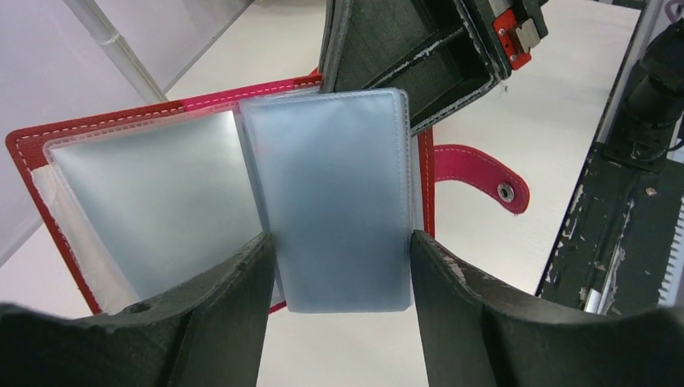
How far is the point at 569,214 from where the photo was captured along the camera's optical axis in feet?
1.500

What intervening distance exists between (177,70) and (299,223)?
69.3cm

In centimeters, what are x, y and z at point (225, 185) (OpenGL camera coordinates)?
(-4.4, 0.3, -13.5)

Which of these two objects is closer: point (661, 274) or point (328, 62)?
point (328, 62)

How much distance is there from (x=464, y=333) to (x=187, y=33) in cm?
78.0

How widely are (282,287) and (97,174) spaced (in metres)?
0.082

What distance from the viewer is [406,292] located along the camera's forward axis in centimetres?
15.0

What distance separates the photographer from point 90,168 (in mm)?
116

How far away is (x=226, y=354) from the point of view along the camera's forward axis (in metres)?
0.087

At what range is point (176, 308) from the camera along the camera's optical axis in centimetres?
7.4

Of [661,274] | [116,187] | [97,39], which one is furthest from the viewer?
[661,274]

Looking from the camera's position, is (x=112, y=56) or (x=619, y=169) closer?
(x=112, y=56)

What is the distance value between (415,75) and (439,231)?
0.365 metres

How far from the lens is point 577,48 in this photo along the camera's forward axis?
0.578 meters

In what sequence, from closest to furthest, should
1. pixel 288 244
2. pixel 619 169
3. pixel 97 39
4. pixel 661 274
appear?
pixel 288 244 → pixel 97 39 → pixel 661 274 → pixel 619 169

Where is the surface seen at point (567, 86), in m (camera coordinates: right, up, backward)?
(0.353, 0.167, -0.547)

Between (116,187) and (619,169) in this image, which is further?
(619,169)

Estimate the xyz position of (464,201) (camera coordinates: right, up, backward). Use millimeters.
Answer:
(169, -11, -487)

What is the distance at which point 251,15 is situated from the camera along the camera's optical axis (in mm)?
749

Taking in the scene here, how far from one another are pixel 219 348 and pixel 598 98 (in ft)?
2.094

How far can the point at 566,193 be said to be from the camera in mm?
470

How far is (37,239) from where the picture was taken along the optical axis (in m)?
0.570

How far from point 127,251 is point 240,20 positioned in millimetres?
743
